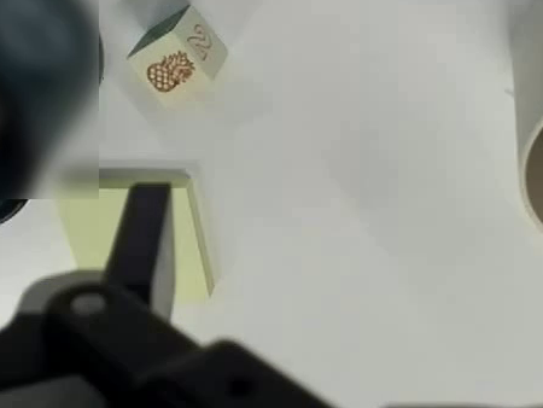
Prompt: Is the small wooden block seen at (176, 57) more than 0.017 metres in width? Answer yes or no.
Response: Yes.

